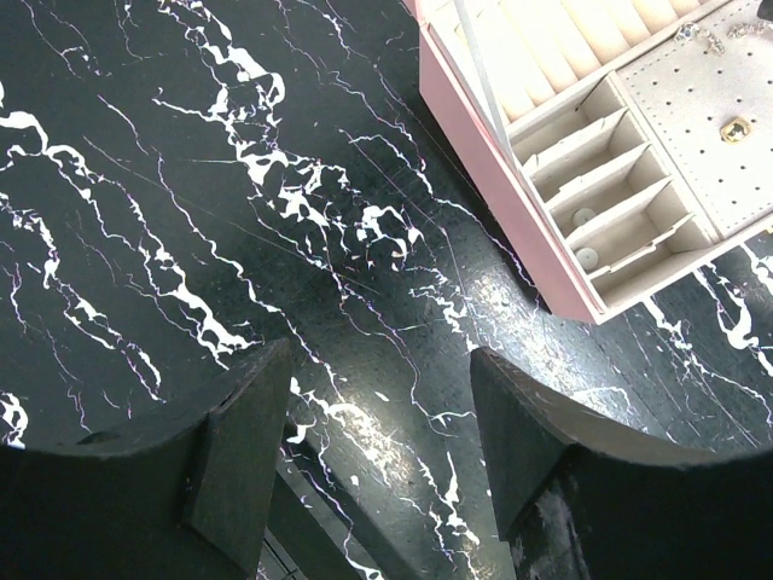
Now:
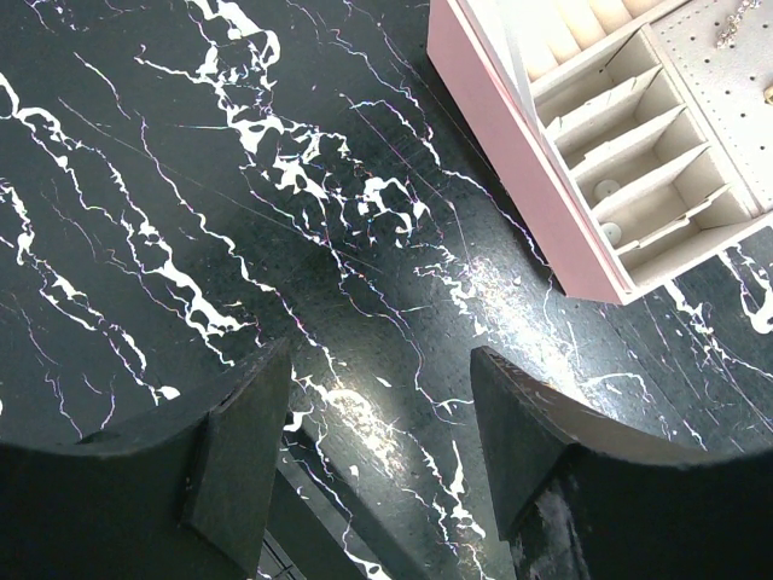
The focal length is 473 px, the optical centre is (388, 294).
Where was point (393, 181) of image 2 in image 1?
[389, 209]
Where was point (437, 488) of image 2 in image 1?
[433, 497]
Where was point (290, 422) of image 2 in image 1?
[294, 434]
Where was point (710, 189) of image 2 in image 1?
[676, 217]
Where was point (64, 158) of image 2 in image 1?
[88, 191]
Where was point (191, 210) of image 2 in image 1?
[203, 238]
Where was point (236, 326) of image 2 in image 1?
[244, 345]
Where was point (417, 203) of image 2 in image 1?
[411, 229]
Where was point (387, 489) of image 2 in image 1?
[385, 498]
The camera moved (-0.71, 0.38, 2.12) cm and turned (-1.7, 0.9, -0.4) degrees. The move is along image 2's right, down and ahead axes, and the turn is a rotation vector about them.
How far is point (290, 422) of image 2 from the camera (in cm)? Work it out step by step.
In image 1: (294, 434)
Lens distortion: small
Corrected for the turn = (294, 434) rotated by (1.7, -0.9, 0.4) degrees = (286, 419)
Parallax in x = 286 - 290 = -4 px, too small to triangulate
Depth ≈ 29.7 cm
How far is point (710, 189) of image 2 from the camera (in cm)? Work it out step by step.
In image 1: (676, 217)
Lens distortion: small
Corrected for the turn = (676, 217) rotated by (1.7, -0.9, 0.4) degrees = (668, 205)
Parallax in x = 668 - 710 = -42 px
Pixels from centre = 668 - 388 = 280 px
Depth = (focal length · move right - pixels from centre · move ahead) / parallax = (473 · (-0.71) - 280 · 2.12) / (-42) = (-335.83 - 593.6) / (-42) = -929.43 / (-42) = 22.1 cm
